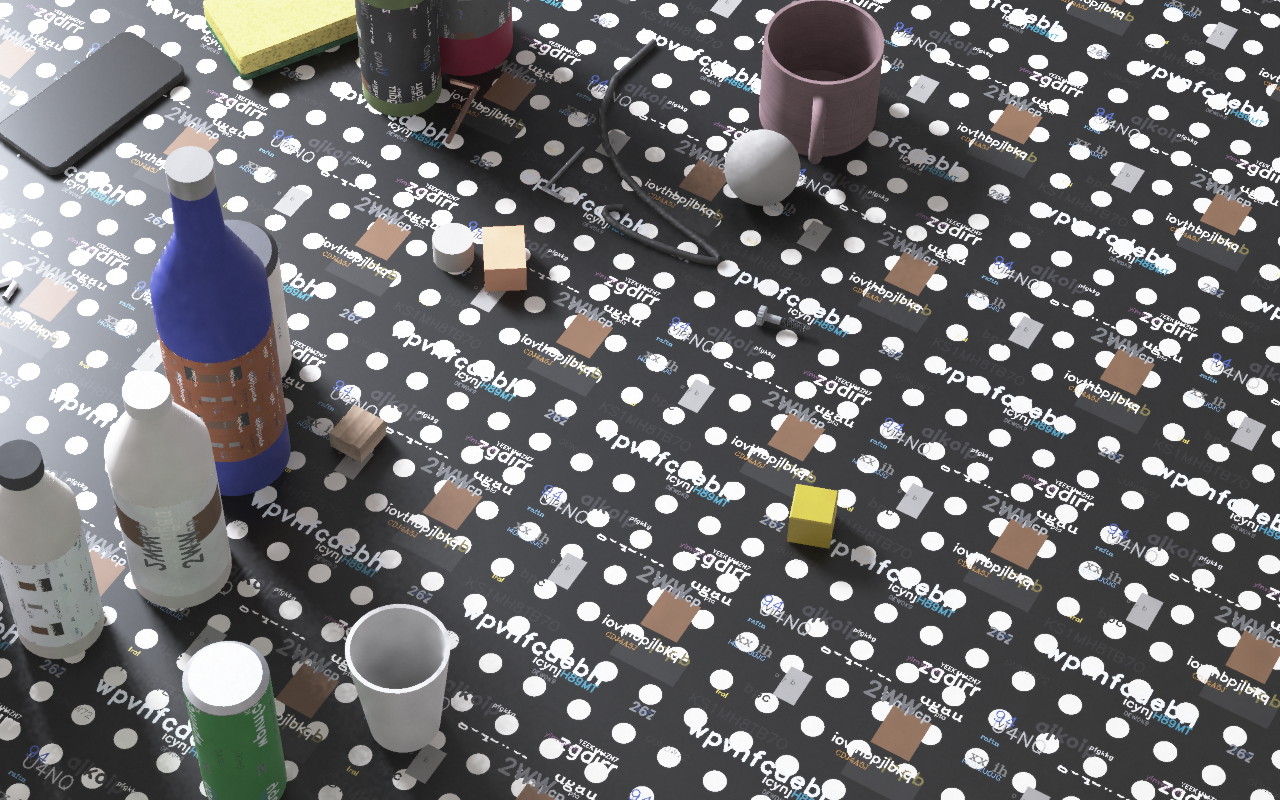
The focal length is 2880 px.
Input: does the camera sit more than 3 m from the block seen at (357,433)
Output: Nope.
Input: What's the distance to the ball seen at (762,167) from the camera position?
Output: It's about 2.11 m away.
Input: What depth does the camera see the phone seen at (90,103) at?
Output: It's roughly 2.20 m from the lens.
Input: What's the distance from my viewpoint to the hex key seen at (559,174)?
Output: 2.17 m.
